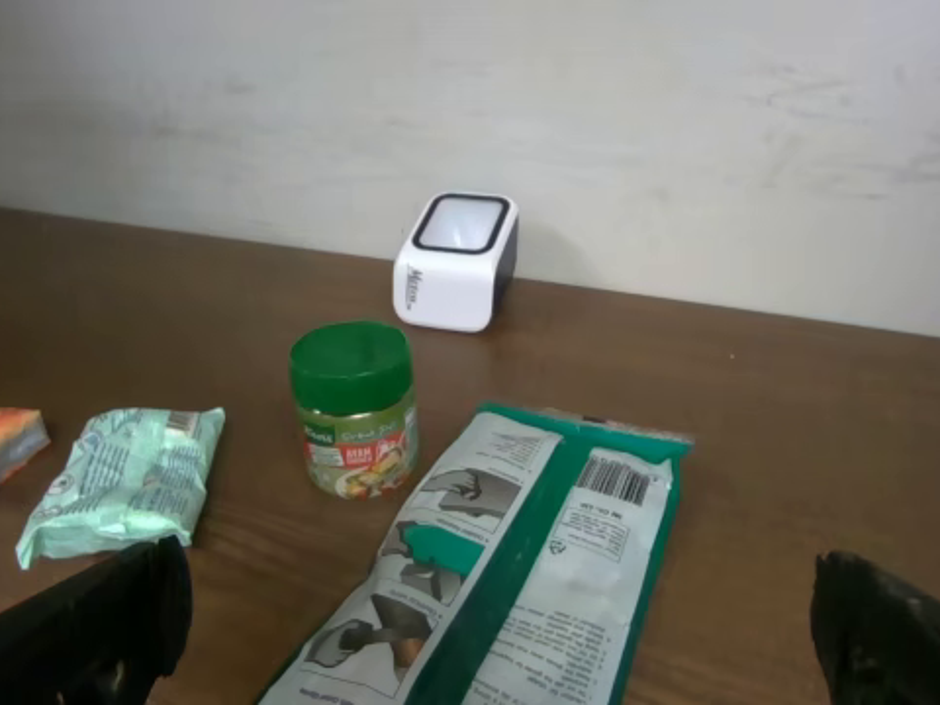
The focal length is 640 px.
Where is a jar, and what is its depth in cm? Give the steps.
Location: (349, 355)
Endpoints: (345, 324), (366, 495)
Apparent size = √((366 - 345)² + (495 - 324)²) = 172 px
Physical size ≈ 9.7 cm
Depth = focal length · physical size / apparent size = 640 · 9.7 / 172 = 36.1 cm
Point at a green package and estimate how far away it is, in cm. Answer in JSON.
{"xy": [124, 498], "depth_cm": 31.6}
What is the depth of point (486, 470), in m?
0.35
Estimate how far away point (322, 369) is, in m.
0.33
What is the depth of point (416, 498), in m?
0.34
